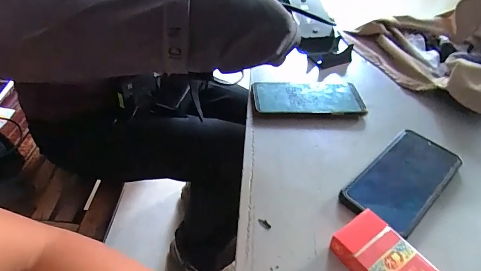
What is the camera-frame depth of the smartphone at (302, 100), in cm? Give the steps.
Opposite edges: (252, 96), (362, 98)
Real span across the line of sight ≈ 16.3 cm
Span in the image = √((362 − 252)² + (98 − 96)²) = 110 px
Focal length ≈ 320 px
Distance = focal length × real span ÷ span in the image = 320 × 16.3 ÷ 110 = 47.4 cm
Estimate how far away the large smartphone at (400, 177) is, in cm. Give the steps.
Opposite edges: (417, 133), (357, 213)
Real span across the line of sight ≈ 12.1 cm
Span in the image = √((417 − 357)² + (213 − 133)²) = 100 px
Distance = focal length × real span ÷ span in the image = 320 × 12.1 ÷ 100 = 38.7 cm
